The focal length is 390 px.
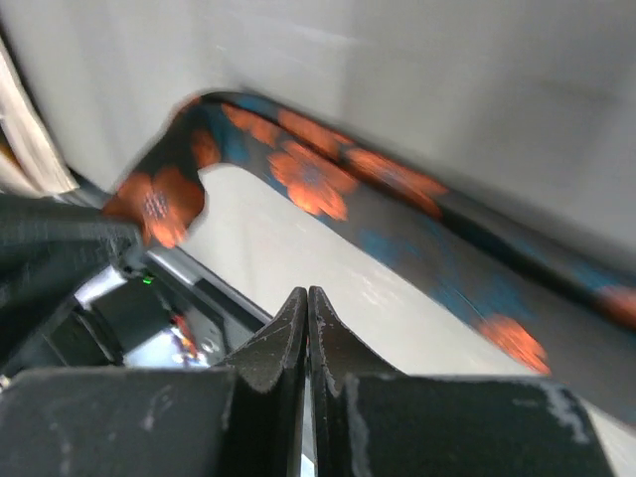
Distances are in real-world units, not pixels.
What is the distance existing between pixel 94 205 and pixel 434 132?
43.1 centimetres

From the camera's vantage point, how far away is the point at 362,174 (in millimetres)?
152

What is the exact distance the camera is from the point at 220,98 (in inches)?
7.16

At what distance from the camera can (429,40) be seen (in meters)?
0.116

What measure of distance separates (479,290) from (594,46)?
0.075 metres

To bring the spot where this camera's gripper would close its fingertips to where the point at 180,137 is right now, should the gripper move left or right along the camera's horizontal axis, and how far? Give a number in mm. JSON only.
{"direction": "left", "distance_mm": 53}

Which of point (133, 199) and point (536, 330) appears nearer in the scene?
point (536, 330)

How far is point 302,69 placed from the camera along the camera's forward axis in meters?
0.153

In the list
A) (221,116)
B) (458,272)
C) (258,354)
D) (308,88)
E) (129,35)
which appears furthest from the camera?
(129,35)

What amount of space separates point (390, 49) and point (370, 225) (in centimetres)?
6.2

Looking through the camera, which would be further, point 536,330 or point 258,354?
point 536,330

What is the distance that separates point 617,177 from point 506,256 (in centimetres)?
3.7

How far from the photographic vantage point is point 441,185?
134 millimetres

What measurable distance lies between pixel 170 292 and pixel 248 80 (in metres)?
0.251

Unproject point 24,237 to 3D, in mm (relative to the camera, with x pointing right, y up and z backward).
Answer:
(-85, 1, -112)

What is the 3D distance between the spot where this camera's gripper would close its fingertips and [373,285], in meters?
0.049

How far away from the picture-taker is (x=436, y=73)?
119 mm

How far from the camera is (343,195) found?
6.09 inches

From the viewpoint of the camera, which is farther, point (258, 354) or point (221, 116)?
point (221, 116)

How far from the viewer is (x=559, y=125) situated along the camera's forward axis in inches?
4.09

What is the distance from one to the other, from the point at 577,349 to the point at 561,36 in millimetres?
88

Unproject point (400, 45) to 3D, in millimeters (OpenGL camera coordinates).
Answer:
(26, 62, -123)

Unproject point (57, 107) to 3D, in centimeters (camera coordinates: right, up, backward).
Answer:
(-25.1, 12.9, -37.0)

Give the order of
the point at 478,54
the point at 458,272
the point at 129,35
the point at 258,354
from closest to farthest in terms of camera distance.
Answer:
the point at 258,354
the point at 478,54
the point at 458,272
the point at 129,35

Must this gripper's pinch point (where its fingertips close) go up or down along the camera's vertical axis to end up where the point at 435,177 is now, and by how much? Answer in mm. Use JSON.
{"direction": "up", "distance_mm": 43}

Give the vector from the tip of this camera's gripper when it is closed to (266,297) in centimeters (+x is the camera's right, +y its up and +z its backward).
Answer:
(-3.1, -1.8, -11.8)

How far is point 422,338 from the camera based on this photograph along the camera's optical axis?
0.181m
